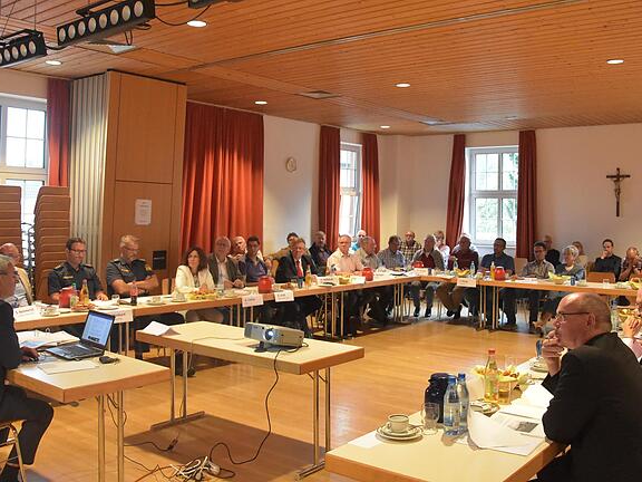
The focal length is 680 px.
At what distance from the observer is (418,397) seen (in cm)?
555

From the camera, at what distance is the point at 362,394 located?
223 inches

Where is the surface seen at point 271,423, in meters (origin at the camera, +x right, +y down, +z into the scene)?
(-0.35, 1.29, 4.85)

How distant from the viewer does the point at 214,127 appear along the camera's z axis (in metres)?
9.51

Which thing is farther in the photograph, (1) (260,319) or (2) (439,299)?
(2) (439,299)

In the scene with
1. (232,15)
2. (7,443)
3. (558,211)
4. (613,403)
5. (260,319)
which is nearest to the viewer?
(613,403)

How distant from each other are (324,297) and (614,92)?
4.15m

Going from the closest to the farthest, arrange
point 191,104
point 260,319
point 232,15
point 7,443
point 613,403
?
1. point 613,403
2. point 7,443
3. point 232,15
4. point 260,319
5. point 191,104

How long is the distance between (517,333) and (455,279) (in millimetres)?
1035

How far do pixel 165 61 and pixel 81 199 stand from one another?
1.94 meters

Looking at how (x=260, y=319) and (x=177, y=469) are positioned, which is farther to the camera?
(x=260, y=319)

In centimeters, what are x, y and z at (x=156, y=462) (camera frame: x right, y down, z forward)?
(-97, 131, 410)

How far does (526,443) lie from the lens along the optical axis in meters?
2.41

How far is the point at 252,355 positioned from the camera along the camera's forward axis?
3.83 m

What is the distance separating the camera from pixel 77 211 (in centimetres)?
789

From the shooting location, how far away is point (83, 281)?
636 cm

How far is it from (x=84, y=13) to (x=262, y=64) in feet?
8.29

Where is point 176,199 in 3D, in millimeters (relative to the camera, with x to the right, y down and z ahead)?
(-1709, -496, 8203)

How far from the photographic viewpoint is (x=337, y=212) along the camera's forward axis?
1149 cm

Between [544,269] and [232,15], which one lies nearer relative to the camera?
[232,15]

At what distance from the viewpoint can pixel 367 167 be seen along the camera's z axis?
12.2 metres

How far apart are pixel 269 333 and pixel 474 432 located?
172 centimetres

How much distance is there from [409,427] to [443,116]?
8033 mm
